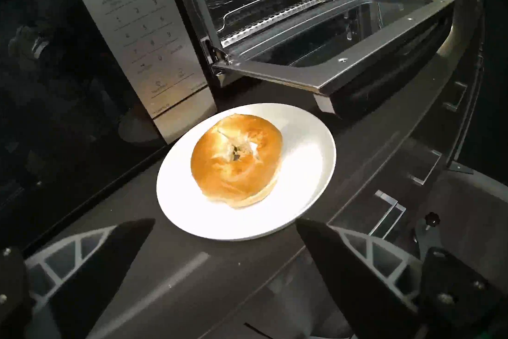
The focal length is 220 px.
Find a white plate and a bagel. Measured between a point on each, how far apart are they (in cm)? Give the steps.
White plate: at (309, 152), depth ~ 22.0 cm
Bagel: at (237, 155), depth ~ 20.4 cm
Gap across the image ~ 7.3 cm
Depth gap = 22.0 - 20.4 = 1.6 cm
Distance = sqrt(gap across the image**2 + depth gap**2) = sqrt(7.3**2 + 1.6**2) = 7.5 cm
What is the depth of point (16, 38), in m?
0.15
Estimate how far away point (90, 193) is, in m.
0.26
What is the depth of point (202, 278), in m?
0.17
